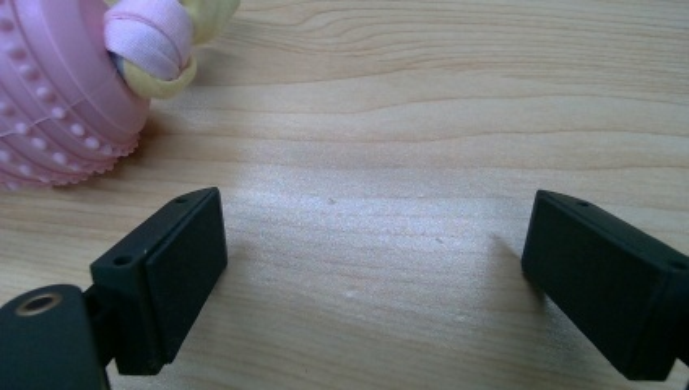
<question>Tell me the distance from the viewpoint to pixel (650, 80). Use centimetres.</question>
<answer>The z-distance from the camera to pixel (650, 80) is 12.8cm.</answer>
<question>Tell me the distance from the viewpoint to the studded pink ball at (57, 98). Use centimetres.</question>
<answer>The z-distance from the camera to the studded pink ball at (57, 98) is 7.6cm.</answer>
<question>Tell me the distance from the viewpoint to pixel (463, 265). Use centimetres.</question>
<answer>The z-distance from the camera to pixel (463, 265) is 9.7cm.</answer>
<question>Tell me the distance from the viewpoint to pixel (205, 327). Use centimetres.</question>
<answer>The z-distance from the camera to pixel (205, 327) is 9.0cm.</answer>
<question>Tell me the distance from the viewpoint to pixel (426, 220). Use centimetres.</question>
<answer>The z-distance from the camera to pixel (426, 220) is 10.3cm.</answer>
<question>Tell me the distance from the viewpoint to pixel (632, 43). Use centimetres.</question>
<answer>The z-distance from the camera to pixel (632, 43) is 13.7cm.</answer>
